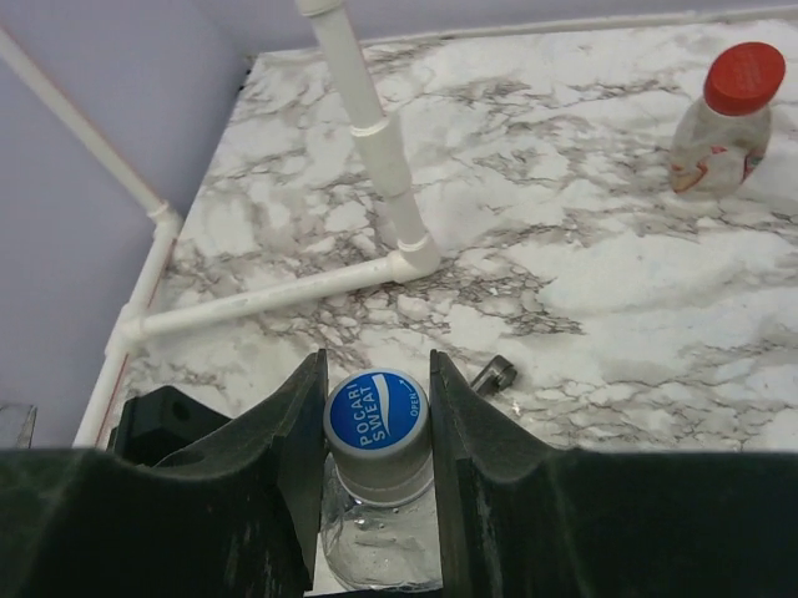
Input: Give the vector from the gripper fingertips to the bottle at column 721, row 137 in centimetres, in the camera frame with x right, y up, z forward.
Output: (23.5, 13.8, 19.8)
